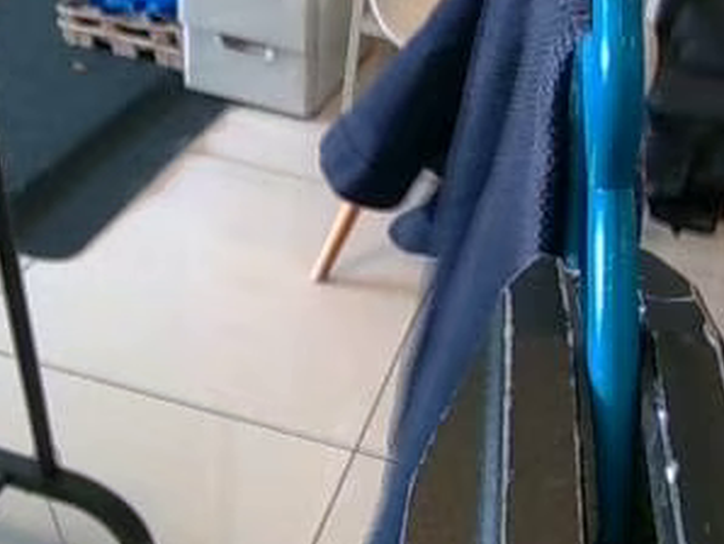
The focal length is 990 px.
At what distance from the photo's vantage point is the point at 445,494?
7.3 cm

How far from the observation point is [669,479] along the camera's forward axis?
70mm

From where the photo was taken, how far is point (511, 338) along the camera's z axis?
0.272 feet

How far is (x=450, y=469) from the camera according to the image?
0.245 feet

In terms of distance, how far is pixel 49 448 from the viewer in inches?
40.12

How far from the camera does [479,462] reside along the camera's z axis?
7.4 centimetres

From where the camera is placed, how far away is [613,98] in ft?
0.254
